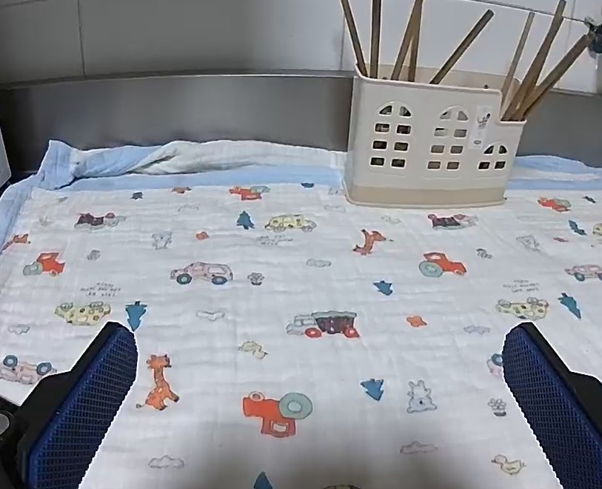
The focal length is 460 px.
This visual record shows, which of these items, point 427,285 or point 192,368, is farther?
point 427,285

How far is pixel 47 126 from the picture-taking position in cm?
51.2

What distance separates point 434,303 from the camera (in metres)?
0.370

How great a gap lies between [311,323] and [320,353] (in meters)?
0.032

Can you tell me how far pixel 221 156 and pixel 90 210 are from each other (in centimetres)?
16.6

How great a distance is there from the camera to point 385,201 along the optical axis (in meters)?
0.490

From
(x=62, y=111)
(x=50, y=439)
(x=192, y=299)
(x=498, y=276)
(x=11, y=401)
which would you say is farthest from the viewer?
(x=62, y=111)

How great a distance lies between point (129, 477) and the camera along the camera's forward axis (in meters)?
0.234

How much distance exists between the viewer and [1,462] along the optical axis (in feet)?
0.187

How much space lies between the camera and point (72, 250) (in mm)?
405

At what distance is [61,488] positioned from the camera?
6.8 cm

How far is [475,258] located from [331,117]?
0.246 m

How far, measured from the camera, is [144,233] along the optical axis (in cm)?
43.2

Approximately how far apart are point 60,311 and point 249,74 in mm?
334

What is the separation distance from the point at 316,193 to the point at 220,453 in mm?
321

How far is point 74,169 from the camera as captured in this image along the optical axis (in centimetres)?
50.6

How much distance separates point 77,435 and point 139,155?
0.496m

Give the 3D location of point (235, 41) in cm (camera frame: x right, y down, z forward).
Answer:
(-8.1, -24.1, 50.4)

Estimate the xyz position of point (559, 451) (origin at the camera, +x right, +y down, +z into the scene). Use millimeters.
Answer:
(50, 42, 73)

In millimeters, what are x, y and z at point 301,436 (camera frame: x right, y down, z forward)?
(0, 121, 269)

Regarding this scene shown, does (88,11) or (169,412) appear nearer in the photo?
(169,412)

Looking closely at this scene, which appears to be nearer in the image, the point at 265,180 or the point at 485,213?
the point at 485,213

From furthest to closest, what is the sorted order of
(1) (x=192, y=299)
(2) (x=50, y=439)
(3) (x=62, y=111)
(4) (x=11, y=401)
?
1. (3) (x=62, y=111)
2. (1) (x=192, y=299)
3. (4) (x=11, y=401)
4. (2) (x=50, y=439)
